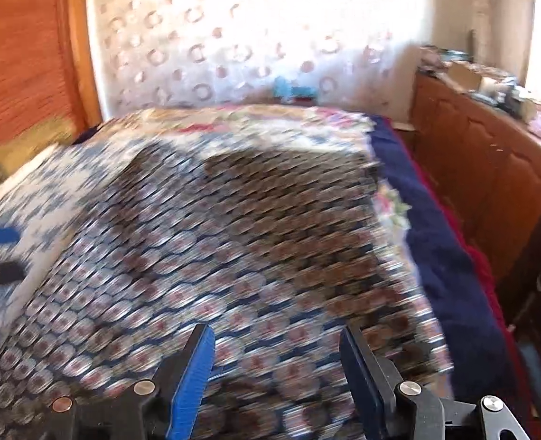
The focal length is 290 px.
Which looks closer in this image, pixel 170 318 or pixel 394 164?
pixel 170 318

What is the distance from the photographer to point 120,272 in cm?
21.3

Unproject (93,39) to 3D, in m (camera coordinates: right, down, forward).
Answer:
(-1.352, -1.453, 1.662)

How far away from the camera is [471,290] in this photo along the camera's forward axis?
49.5 centimetres

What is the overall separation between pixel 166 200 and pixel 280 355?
7.39 inches

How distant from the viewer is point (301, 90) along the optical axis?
1.914m

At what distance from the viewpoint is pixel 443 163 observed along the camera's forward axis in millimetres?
1519

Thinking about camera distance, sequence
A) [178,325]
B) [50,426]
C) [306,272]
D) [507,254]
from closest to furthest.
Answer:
[50,426] < [178,325] < [306,272] < [507,254]

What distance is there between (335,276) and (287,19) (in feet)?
6.733

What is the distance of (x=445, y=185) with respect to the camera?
1.515 meters

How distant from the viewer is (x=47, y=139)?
1.452 feet

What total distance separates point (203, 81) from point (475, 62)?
187.4cm

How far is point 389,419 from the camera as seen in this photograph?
59 millimetres

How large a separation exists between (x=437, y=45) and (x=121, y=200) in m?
2.312

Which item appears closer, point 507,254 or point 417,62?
point 507,254

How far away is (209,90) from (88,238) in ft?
6.668

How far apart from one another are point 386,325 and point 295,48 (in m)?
2.084

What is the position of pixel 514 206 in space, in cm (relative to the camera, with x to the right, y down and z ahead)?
(100.7, -9.7, 92.2)

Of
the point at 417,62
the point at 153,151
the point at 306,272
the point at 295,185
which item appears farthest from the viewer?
the point at 417,62

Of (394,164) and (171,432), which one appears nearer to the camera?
(171,432)

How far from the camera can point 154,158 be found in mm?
334

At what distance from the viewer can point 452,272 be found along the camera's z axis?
0.538 metres

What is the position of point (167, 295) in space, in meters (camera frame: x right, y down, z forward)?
(-0.073, 0.051, 0.194)
